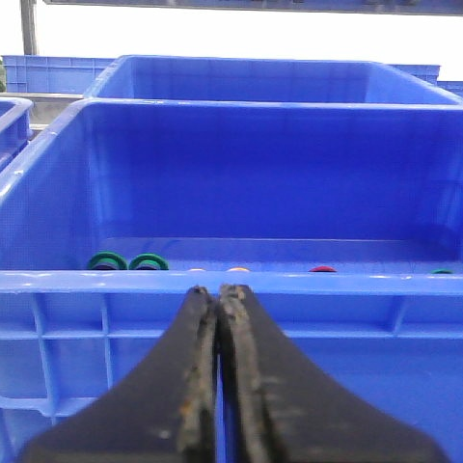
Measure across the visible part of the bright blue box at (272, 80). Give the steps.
Physical size ≈ 43.4 cm
Edge pixels: (99, 76), (431, 85)
Size in the image = √((431 − 99)² + (85 − 76)²) = 332 px
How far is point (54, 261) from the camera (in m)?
0.365
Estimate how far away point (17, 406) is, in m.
0.238
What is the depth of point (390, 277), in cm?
21.5
